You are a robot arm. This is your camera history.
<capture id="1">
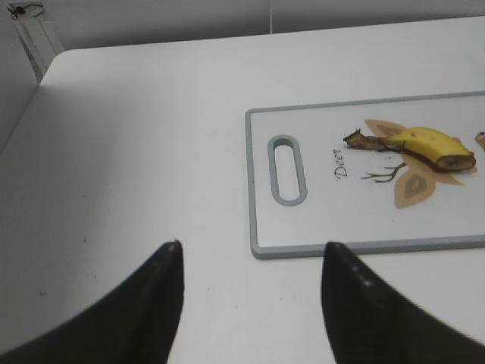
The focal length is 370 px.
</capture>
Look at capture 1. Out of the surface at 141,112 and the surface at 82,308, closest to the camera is the surface at 82,308.
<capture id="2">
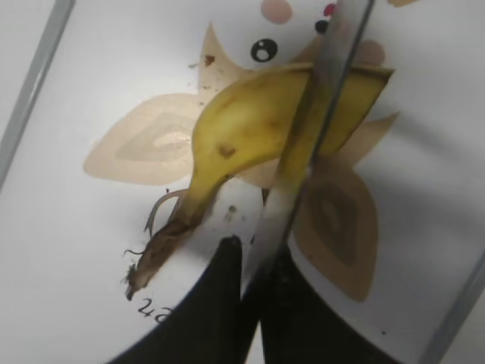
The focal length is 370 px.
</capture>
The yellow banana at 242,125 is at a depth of 5.3 inches.
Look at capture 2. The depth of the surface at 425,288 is 6.7 inches.
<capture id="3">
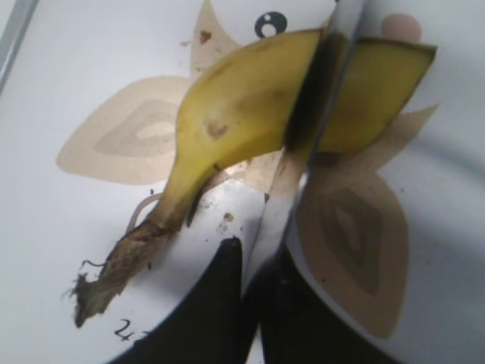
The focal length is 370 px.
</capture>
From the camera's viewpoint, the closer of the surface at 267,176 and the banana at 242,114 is the banana at 242,114.
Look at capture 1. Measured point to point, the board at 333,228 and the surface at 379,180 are 3.4 inches apart.
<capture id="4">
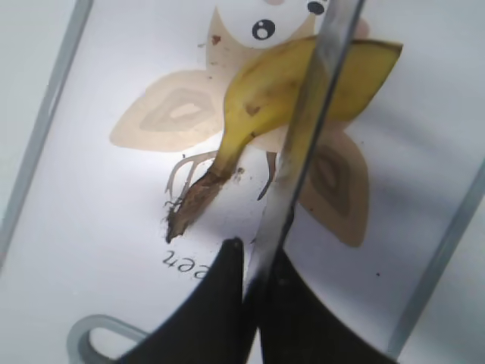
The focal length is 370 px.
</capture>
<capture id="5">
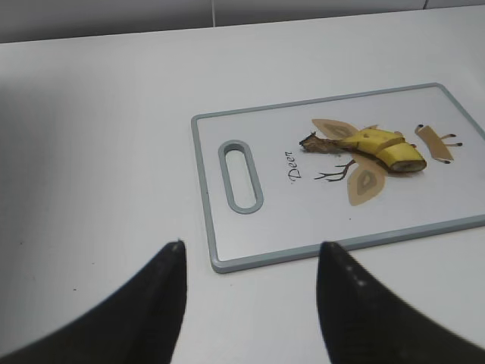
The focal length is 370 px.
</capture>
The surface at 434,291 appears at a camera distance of 13.6 inches.
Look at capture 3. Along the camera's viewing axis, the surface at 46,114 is 5.0 inches out.
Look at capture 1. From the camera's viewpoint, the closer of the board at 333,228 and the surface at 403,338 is the surface at 403,338.
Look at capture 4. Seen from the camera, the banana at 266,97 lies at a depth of 6.2 inches.
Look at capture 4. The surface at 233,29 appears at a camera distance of 7.0 inches.
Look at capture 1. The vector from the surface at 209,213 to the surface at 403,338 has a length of 13.9 inches.
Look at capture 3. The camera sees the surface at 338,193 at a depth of 4.9 inches.
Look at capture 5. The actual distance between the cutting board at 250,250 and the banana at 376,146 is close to 7.5 inches.
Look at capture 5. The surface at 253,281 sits 13.9 inches from the camera.
